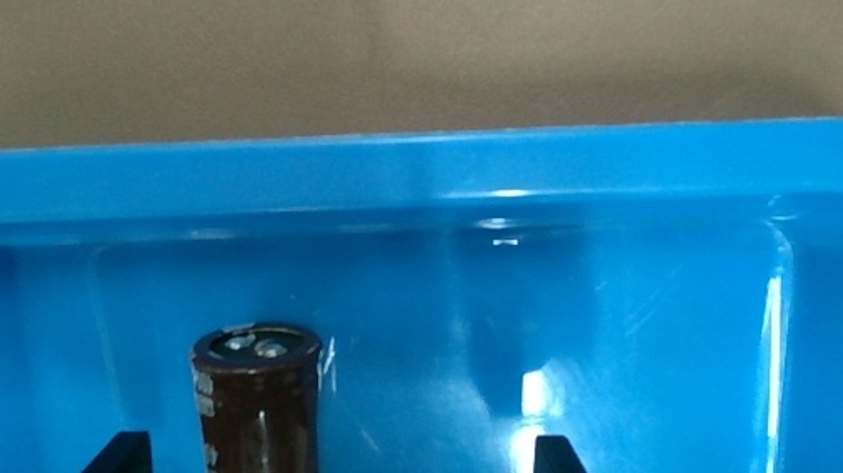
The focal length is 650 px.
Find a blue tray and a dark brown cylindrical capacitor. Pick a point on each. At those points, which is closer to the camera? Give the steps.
Blue tray: at (680, 300), depth: about 16.0 cm
Dark brown cylindrical capacitor: at (257, 368), depth: about 13.7 cm
Compare the depths: 13.7 < 16.0
Answer: dark brown cylindrical capacitor
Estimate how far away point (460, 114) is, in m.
0.154
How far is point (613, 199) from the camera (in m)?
0.126
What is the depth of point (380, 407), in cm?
16.6
